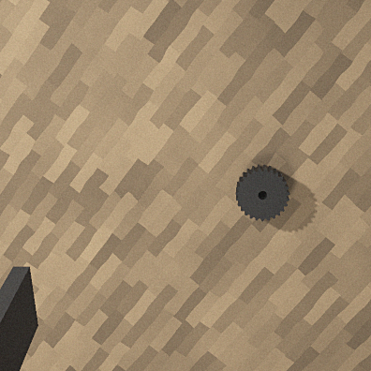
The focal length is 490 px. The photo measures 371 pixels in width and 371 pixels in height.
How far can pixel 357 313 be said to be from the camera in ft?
1.014

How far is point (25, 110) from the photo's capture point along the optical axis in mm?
308

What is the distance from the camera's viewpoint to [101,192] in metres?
0.313

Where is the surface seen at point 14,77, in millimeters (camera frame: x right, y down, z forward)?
(-106, -67, 305)

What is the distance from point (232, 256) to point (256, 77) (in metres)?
0.113

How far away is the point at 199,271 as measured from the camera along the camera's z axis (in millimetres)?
316

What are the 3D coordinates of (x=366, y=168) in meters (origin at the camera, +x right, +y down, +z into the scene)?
(0.109, -0.010, 0.291)

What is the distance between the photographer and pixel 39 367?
0.342 m

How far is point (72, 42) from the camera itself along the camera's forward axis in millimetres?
297

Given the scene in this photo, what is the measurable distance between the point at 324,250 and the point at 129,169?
0.133m

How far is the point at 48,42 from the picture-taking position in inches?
11.75

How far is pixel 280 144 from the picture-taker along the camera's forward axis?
0.966 feet

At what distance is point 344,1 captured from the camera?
275 mm

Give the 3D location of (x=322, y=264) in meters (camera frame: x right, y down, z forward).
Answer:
(0.087, 0.050, 0.306)
